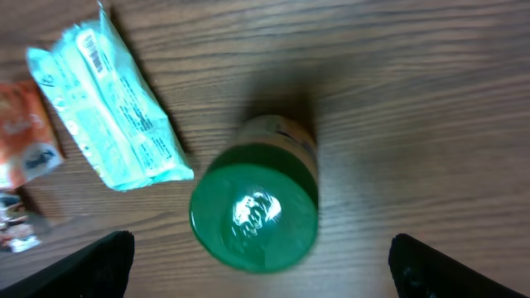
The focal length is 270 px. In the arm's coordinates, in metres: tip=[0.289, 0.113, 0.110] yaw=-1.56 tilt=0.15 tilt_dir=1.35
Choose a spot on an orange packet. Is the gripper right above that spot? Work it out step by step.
Orange packet: pixel (30, 152)
Spot straight below the gripper: (271, 201)
Gap right in the picture: about -0.199 m
Gap up in the picture: about -0.016 m (as if seen from straight overhead; perspective puts the point's pixel above the landing spot)
Picture right, in the arm's axes = (cos(yaw), sin(yaw)) = (cos(-1.56), sin(-1.56)) = (0.011, -1.000)
Picture up, in the arm's axes = (-sin(yaw), cos(yaw)) = (1.000, 0.011)
Move = gap right * picture right + gap up * picture up = -0.199 * (0.011, -1.000) + (-0.016) * (1.000, 0.011) = (-0.018, 0.199) m
Target = tip + move = (0.289, 0.113) + (-0.018, 0.199) = (0.271, 0.312) m
Length of the move = sqrt((-0.018)^2 + 0.199^2) = 0.200 m
Lined up (within 0.02 m)? 0.200 >= 0.02, so no
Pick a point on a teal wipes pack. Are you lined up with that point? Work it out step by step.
Teal wipes pack: pixel (85, 74)
Spot straight below the gripper: (271, 201)
Gap right in the picture: about -0.138 m
Gap up in the picture: about 0.045 m
Picture right, in the arm's axes = (cos(yaw), sin(yaw)) = (cos(-1.56), sin(-1.56)) = (0.011, -1.000)
Picture up, in the arm's axes = (-sin(yaw), cos(yaw)) = (1.000, 0.011)
Move = gap right * picture right + gap up * picture up = -0.138 * (0.011, -1.000) + 0.045 * (1.000, 0.011) = (0.043, 0.138) m
Target = tip + move = (0.289, 0.113) + (0.043, 0.138) = (0.332, 0.251) m
Length of the move = sqrt(0.043^2 + 0.138^2) = 0.145 m
Lined up (within 0.02 m)? 0.145 >= 0.02, so no
